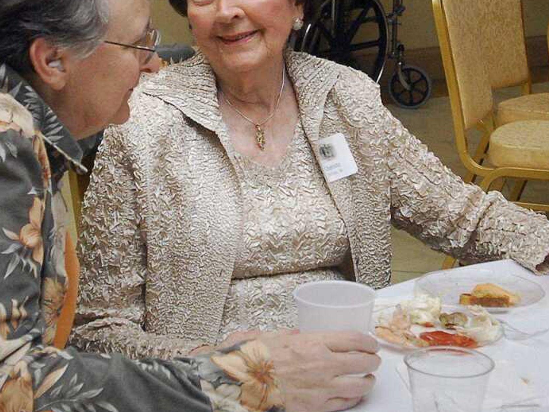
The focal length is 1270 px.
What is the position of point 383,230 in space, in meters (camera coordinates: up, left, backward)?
(-0.04, -0.19, -2.17)

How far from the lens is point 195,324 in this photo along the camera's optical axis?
6.62 ft

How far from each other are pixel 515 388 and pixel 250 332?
326 mm

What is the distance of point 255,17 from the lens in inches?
81.6

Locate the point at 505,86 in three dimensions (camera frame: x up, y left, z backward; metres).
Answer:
(0.41, -0.79, -4.34)

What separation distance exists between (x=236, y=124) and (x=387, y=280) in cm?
38

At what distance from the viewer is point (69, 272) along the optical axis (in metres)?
1.57

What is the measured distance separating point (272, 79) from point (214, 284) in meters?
0.37

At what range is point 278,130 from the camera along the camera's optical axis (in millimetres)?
2147

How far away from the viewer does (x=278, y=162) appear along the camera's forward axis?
2121 millimetres

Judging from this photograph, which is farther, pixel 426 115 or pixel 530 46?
pixel 530 46

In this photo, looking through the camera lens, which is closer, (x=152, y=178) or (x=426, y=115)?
(x=152, y=178)

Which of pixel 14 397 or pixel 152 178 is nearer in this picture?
pixel 14 397

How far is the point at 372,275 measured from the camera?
217 centimetres

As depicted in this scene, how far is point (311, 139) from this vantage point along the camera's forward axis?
7.00 ft

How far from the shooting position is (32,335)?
1331 millimetres

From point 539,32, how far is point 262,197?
21.8 feet

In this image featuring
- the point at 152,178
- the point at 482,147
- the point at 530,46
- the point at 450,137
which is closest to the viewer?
the point at 152,178

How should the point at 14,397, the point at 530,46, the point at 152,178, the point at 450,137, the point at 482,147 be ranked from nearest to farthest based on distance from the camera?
1. the point at 14,397
2. the point at 152,178
3. the point at 482,147
4. the point at 450,137
5. the point at 530,46

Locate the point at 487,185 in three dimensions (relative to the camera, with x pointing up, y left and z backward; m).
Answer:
(0.06, -0.66, -3.91)

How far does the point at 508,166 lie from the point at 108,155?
84.3 inches

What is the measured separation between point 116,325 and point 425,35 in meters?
6.09

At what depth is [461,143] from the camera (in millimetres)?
3801
